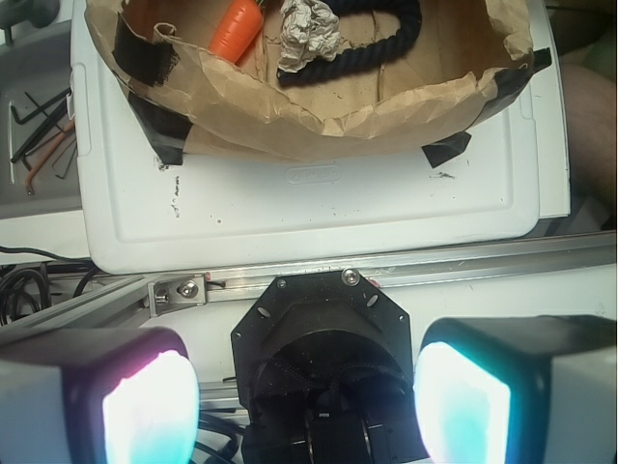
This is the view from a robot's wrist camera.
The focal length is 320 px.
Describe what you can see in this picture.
A brown paper bag with black tape on it holds an orange carrot, a crumpled ball and a dark rope-like loop on a white plastic lid, with a metal rail, black robot parts and two glowing gripper fingers below.

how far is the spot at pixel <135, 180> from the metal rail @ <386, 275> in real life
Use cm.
Approximately 24.2 centimetres.

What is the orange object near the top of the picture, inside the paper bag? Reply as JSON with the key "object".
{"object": "carrot"}

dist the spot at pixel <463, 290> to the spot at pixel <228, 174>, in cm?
Approximately 24.0 centimetres.

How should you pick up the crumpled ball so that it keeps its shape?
Grip it gently, without squeezing.

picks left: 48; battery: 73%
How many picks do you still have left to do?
48 picks

